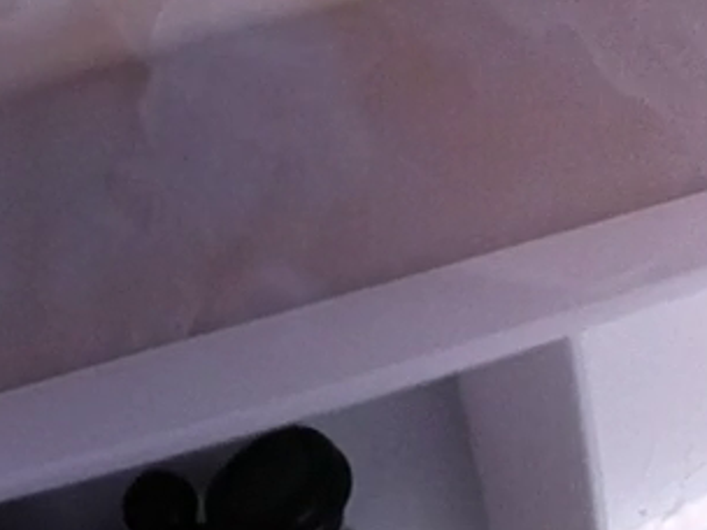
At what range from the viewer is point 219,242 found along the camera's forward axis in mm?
89

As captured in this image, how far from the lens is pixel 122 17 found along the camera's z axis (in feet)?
0.277

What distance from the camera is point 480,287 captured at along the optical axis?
0.260ft

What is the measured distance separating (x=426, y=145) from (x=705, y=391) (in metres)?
0.050

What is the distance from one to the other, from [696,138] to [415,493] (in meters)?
0.058

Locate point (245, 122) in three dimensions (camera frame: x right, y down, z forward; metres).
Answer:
(-0.012, -0.016, 0.088)

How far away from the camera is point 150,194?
8.7 centimetres

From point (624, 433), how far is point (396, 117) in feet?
0.159

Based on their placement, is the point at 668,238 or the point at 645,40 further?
the point at 645,40

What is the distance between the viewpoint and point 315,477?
8.3 cm

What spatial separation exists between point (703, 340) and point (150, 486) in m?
0.072

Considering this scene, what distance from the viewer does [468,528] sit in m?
0.096

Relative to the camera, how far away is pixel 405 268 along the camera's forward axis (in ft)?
0.307

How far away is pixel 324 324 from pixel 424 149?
2.6cm

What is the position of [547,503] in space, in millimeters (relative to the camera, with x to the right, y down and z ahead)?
(20, 23, 79)

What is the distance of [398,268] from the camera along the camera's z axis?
0.093 m

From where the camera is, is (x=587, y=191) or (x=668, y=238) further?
(x=587, y=191)

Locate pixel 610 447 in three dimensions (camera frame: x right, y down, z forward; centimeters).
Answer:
(3.3, 2.2, 10.0)

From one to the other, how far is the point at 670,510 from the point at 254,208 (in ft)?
0.223

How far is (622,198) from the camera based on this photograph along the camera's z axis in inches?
3.90
